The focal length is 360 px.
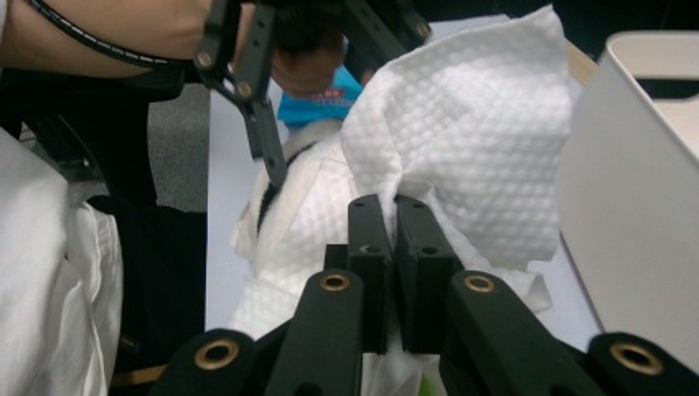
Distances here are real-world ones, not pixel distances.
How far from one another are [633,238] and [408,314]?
24.6 centimetres

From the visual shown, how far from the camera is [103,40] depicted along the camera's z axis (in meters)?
0.342

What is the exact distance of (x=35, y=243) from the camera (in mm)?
301

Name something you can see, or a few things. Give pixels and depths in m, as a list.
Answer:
- white embossed tissue (470, 116): 0.106 m

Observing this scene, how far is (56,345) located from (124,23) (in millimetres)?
284

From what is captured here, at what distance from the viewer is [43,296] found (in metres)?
0.281

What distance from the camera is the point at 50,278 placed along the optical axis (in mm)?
292

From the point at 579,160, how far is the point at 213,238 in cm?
32.9

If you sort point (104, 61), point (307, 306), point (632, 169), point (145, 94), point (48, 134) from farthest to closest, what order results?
1. point (48, 134)
2. point (145, 94)
3. point (104, 61)
4. point (632, 169)
5. point (307, 306)

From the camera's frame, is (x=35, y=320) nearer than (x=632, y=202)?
No

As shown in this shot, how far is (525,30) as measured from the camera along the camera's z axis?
95mm

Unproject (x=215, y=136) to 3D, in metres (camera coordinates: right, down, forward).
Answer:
(-0.156, -0.072, 0.416)

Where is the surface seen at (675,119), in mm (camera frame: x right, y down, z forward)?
(313, -75, 342)

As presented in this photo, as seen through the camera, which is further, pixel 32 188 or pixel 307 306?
pixel 32 188

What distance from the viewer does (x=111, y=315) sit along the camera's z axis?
328 millimetres

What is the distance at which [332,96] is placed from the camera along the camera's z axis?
0.387 m

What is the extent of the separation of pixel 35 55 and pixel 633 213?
0.539 metres

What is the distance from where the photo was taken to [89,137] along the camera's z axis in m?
0.468
